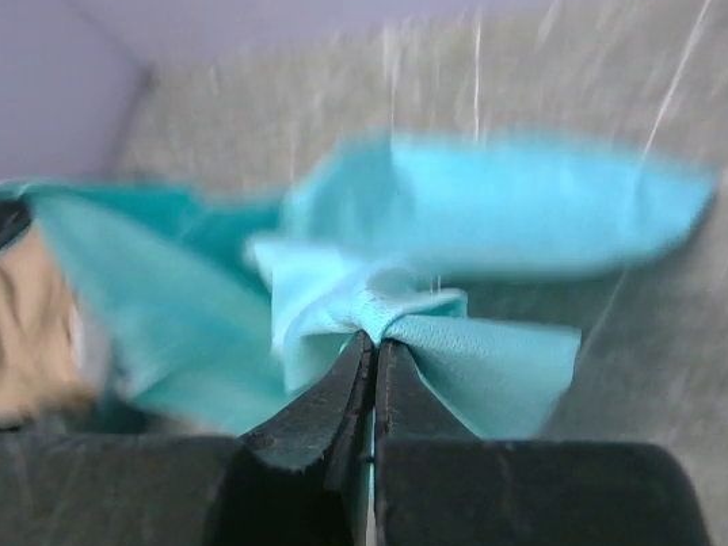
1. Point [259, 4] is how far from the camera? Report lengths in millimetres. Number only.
706
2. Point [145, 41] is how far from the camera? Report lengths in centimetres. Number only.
84.8
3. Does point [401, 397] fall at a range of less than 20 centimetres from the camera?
yep
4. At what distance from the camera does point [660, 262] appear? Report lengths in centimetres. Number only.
40.5
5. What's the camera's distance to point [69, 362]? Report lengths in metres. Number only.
0.537
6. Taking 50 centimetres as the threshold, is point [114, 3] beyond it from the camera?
yep
